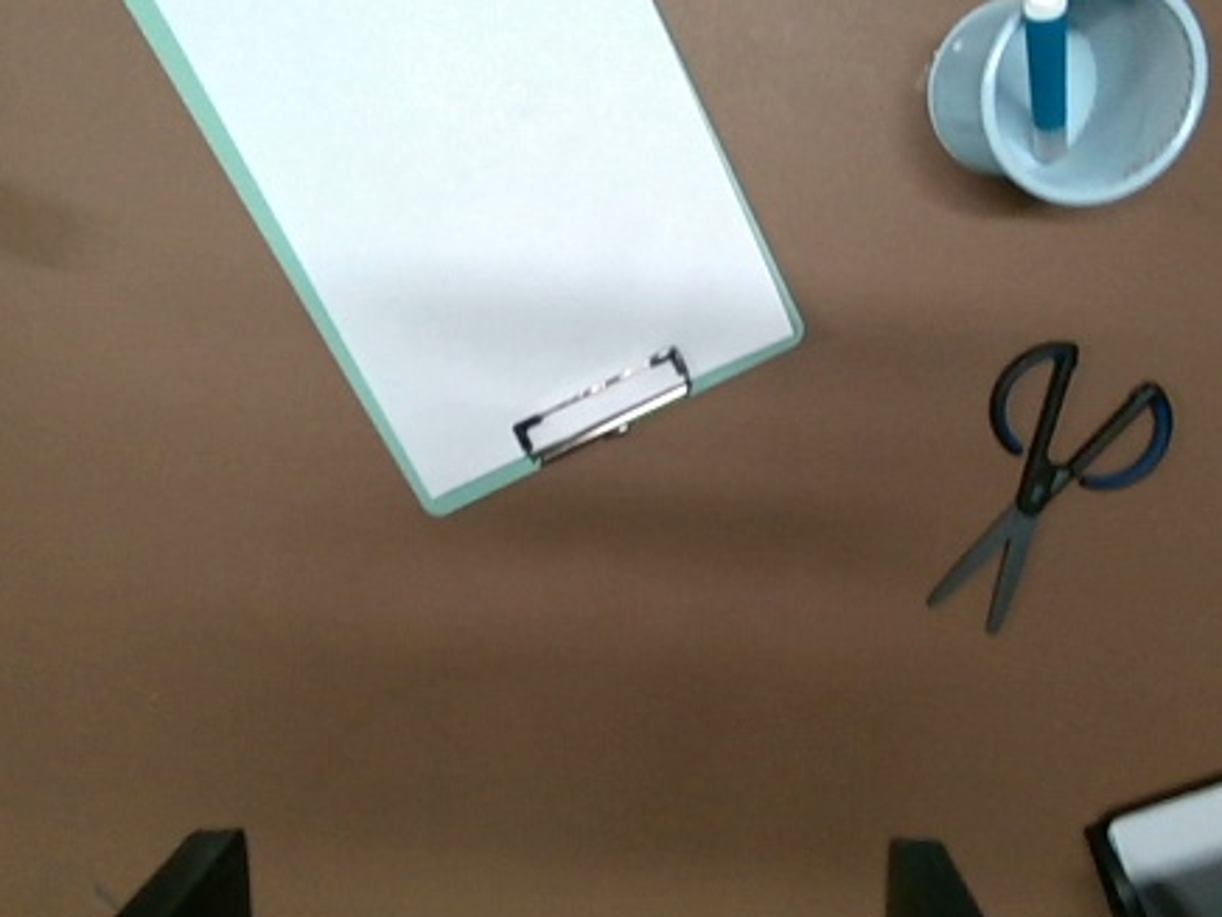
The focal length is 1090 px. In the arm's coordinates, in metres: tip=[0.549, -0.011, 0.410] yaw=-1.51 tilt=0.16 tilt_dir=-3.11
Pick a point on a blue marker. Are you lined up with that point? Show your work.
Blue marker: at (1044, 9)
Going straight down, the gripper lands at: (622, 368)
Offset right in the image ≈ 0.161 m
Offset up in the image ≈ 0.156 m
Image right, in the arm's axes = (cos(yaw), sin(yaw)) = (cos(-1.51), sin(-1.51)) = (0.061, -0.998)
Image up, in the arm's axes = (-sin(yaw), cos(yaw)) = (0.998, 0.061)
Move = offset right · image right + offset up · image up = 0.161 · (0.061, -0.998) + 0.156 · (0.998, 0.061) = (0.166, -0.151) m
New position = tip + move = (0.549, -0.011) + (0.166, -0.151) = (0.715, -0.162) m
Distance to move = √(0.166² + (-0.151)²) = 0.224 m
Lined up (within 0.02 m)? 0.224 ≥ 0.02, so no
